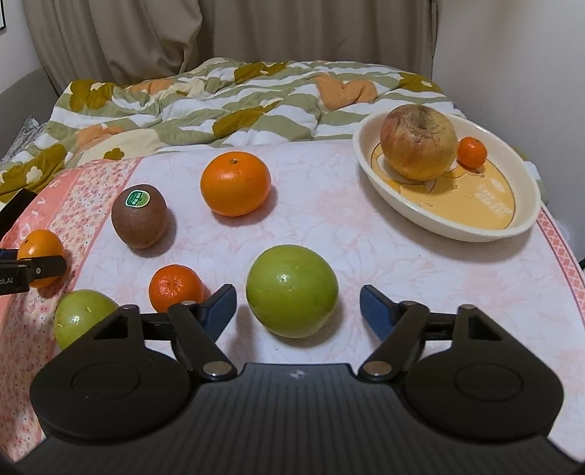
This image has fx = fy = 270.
What's the camera's distance to the green apple at (291, 291)? Reply in plain English.
The depth of the green apple at (291, 291) is 13.2 centimeters.
whats closer to the camera the reddish apple at (419, 141) or the small mandarin at (472, 152)
Reply in plain English.
In the depth comparison of the reddish apple at (419, 141) and the small mandarin at (472, 152), the closer one is the reddish apple.
i need the depth for the cream oval bowl at (451, 204)
Reply in plain English.
The depth of the cream oval bowl at (451, 204) is 22.2 centimeters.
Are the camera and the kiwi at (140, 216) more than 9.6 centimeters apart? Write 1 for yes and 0 for no.
1
Give me the depth of point (398, 275). Reply in plain English.
The picture puts point (398, 275) at a depth of 18.4 centimeters.
Which lies at a shorter distance from the camera: point (272, 160) or point (517, 121)? Reply in plain English.
Measured from the camera, the closer of point (272, 160) and point (517, 121) is point (272, 160).
